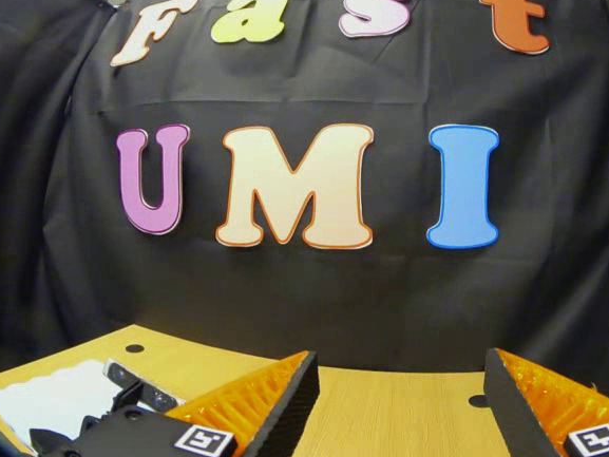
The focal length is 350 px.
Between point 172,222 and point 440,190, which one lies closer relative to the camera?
point 440,190

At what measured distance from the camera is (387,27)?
0.77m

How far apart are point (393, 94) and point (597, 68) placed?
0.62 metres

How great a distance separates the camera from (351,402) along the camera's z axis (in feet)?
2.08

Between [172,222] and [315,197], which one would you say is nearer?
[315,197]

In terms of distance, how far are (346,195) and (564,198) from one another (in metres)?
0.53

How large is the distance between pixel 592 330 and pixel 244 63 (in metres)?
1.30

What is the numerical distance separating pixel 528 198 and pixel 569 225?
0.431 feet

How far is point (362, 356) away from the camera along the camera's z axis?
79.8 cm

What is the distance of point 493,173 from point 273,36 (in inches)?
30.03

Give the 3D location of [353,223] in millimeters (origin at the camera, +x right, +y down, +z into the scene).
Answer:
(111, -13, 770)

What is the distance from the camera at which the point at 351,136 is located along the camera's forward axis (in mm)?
776

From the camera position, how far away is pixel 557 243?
0.63 meters

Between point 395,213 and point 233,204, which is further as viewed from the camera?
point 233,204

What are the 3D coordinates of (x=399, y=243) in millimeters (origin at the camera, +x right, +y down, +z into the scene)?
(216, 39, 754)

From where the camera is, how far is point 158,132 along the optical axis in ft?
2.92

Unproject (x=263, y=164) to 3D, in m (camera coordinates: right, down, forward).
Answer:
(-0.107, -0.176, 0.827)

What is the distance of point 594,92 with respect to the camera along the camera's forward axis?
0.58 meters

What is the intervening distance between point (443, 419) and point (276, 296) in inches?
19.84

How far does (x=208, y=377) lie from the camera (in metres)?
0.74

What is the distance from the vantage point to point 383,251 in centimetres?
76.3
